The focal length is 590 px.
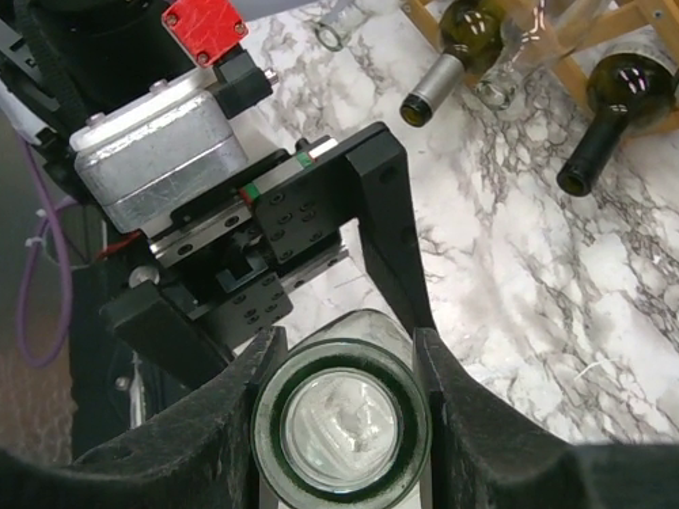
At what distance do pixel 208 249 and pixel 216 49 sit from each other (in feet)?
0.31

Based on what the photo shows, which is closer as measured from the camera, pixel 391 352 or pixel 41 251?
pixel 391 352

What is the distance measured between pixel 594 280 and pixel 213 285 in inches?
14.32

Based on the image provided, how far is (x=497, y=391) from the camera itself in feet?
1.52

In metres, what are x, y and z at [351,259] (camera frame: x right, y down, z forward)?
(0.012, 0.005, 0.551)

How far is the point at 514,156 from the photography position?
0.57 m

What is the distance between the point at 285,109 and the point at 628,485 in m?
0.66

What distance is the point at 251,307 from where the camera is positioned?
0.27m

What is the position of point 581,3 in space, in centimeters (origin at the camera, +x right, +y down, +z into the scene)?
(19.4, -20.1, 46.1)

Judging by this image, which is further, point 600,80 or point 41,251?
point 41,251

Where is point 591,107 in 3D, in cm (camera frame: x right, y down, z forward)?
(21.7, -12.6, 49.5)

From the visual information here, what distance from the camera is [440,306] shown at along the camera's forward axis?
510 millimetres

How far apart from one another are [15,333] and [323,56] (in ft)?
1.43

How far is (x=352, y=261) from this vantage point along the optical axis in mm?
549

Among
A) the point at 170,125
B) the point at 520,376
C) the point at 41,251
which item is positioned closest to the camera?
the point at 170,125

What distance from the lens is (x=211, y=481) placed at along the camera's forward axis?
0.253 ft

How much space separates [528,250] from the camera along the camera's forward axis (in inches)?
20.46

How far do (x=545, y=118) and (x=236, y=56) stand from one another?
1.613ft

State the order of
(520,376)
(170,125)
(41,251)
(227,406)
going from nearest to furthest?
1. (227,406)
2. (170,125)
3. (520,376)
4. (41,251)

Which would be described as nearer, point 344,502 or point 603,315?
point 344,502

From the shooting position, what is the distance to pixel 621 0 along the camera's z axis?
465 millimetres

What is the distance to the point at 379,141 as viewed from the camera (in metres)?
0.22
